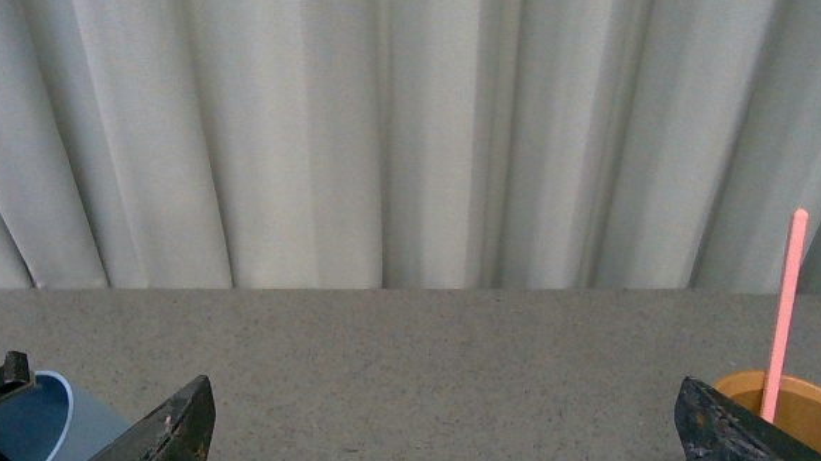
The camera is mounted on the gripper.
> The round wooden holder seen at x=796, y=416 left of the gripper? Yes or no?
No.
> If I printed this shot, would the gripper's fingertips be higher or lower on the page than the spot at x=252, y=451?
The gripper's fingertips are higher in the shot.
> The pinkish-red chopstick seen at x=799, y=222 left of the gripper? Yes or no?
No.
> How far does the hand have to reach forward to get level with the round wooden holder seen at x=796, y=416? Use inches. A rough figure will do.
Around 6in forward.
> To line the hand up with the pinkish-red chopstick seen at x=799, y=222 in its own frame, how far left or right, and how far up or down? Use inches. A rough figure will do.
Go 9in right and 3in down.
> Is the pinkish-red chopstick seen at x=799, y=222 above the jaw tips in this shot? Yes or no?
Yes.
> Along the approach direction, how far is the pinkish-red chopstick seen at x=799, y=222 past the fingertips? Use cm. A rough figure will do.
21cm from the fingertips.
